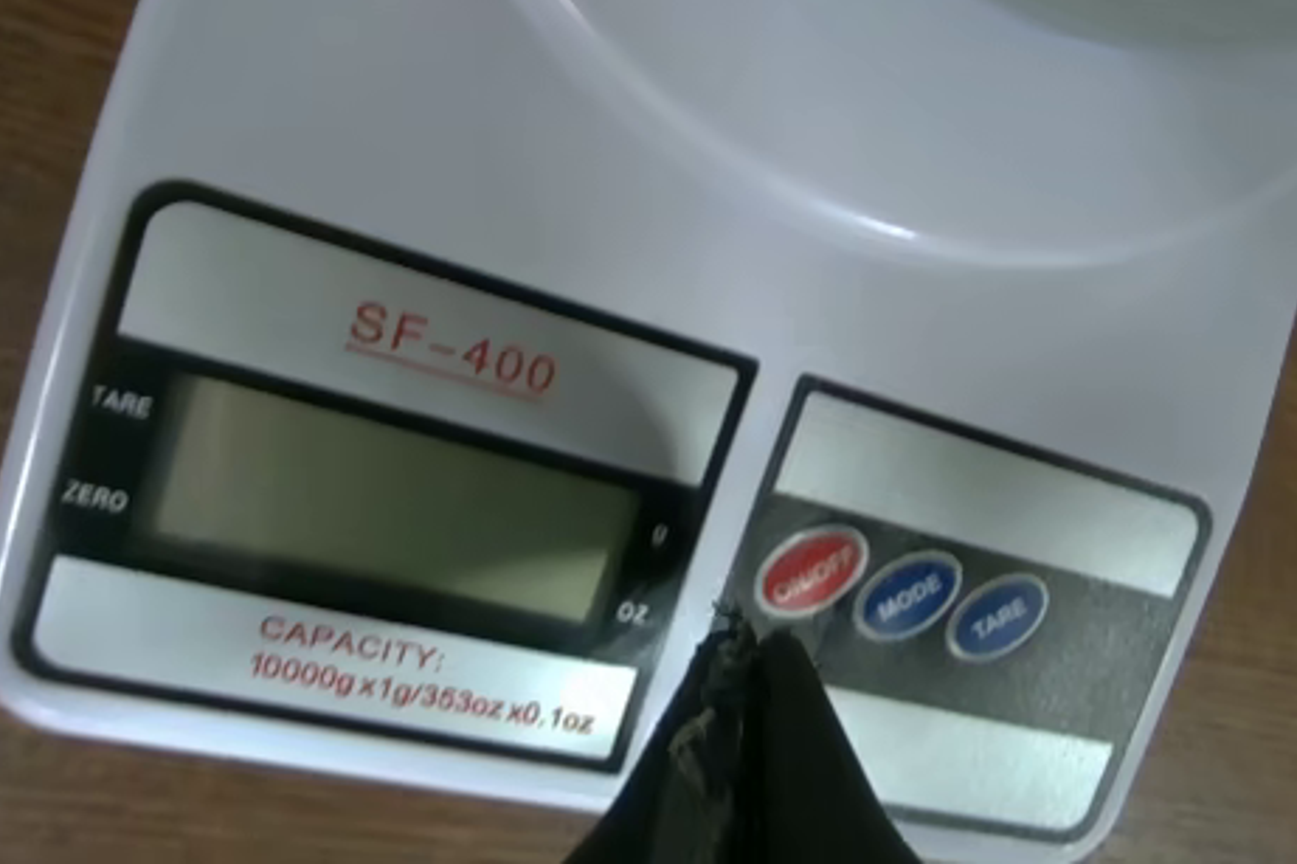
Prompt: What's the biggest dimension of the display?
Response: 0.051 m.

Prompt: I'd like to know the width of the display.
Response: 0.018 m.

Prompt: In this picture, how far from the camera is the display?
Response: 0.102 m.

